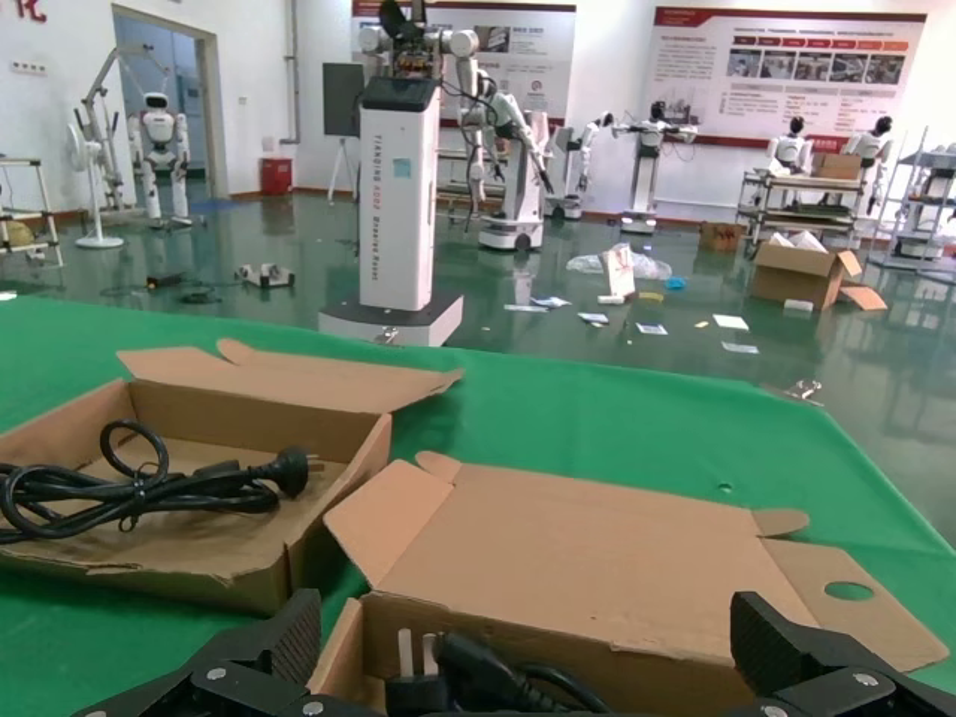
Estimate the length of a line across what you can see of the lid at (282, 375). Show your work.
Real size ≈ 31.0 cm
Endpoints: (118, 354), (432, 395)
Size in pixels = sqrt((432 - 118)^2 + (395 - 354)^2) = 317 px
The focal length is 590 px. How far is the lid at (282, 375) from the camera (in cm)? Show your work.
Distance from the camera = focal length * real size / size in pixels = 590 * 31.0 / 317 = 57.7 cm
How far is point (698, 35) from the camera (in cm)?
633.1
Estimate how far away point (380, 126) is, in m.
2.440
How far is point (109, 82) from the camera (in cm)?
543.8
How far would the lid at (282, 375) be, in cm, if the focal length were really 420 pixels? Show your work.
Distance from the camera = focal length * real size / size in pixels = 420 * 31.0 / 317 = 41.1 cm
